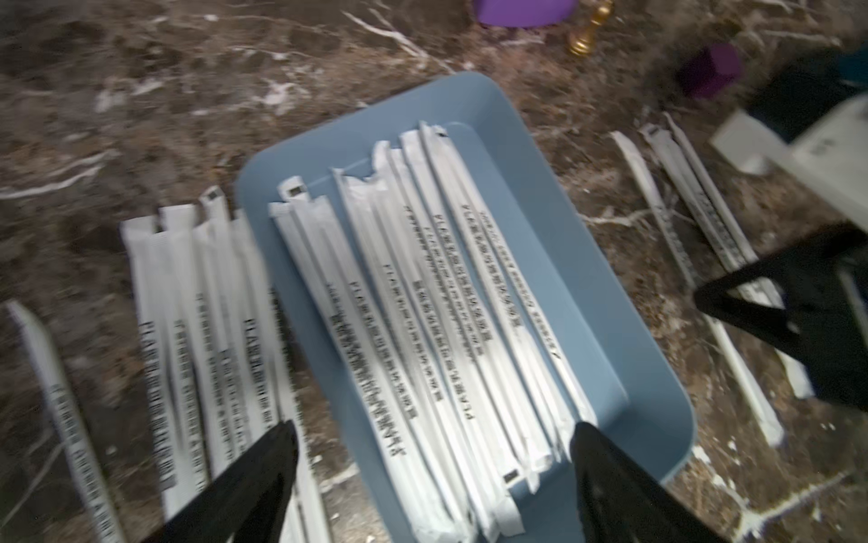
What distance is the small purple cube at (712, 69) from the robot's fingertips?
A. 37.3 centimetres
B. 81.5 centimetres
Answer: A. 37.3 centimetres
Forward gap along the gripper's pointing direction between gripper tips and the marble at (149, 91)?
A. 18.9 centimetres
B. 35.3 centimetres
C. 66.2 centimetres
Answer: A. 18.9 centimetres
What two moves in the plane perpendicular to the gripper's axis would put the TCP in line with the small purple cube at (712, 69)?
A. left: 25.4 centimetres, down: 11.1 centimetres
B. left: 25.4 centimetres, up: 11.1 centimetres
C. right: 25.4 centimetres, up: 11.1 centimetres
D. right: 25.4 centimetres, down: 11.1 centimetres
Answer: C. right: 25.4 centimetres, up: 11.1 centimetres
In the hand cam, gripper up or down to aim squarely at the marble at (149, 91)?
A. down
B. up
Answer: B. up
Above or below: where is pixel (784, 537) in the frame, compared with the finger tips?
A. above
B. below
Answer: B. below
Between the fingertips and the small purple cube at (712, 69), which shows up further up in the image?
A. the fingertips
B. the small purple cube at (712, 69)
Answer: B. the small purple cube at (712, 69)
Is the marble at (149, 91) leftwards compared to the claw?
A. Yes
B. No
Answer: A. Yes
